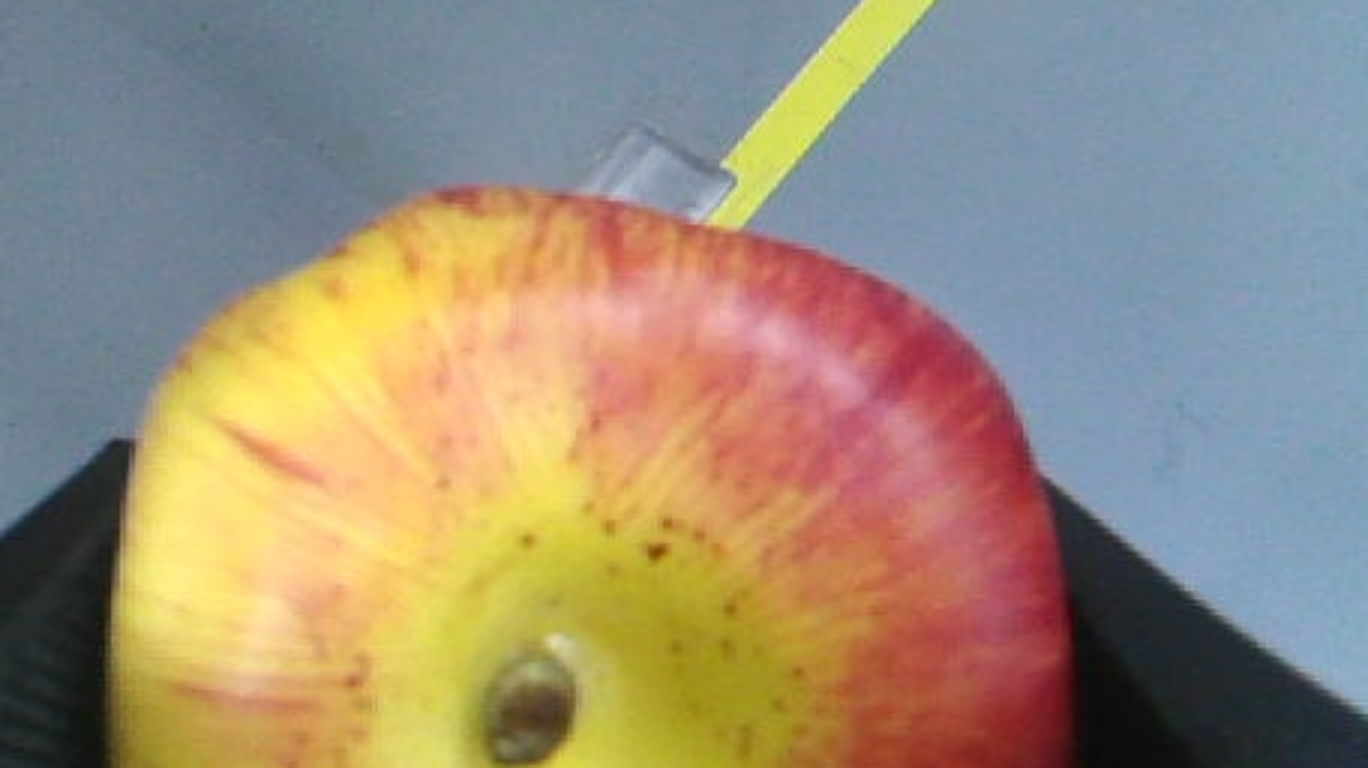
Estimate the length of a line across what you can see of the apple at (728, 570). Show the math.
Physical span ≈ 6.1 cm
Opposite edges: (118, 570), (1057, 570)
Apparent span = 1057 - 118 = 939 px
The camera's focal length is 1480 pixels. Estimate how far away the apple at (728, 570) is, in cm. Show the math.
Depth = focal length · physical span / apparent span = 1480 · 6.1 / 939 = 9.6 cm
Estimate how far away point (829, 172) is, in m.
1.276
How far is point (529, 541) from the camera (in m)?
0.097
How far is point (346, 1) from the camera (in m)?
1.505
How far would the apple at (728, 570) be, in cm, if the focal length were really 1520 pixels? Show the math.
Depth = focal length · physical span / apparent span = 1520 · 6.1 / 939 = 9.9 cm
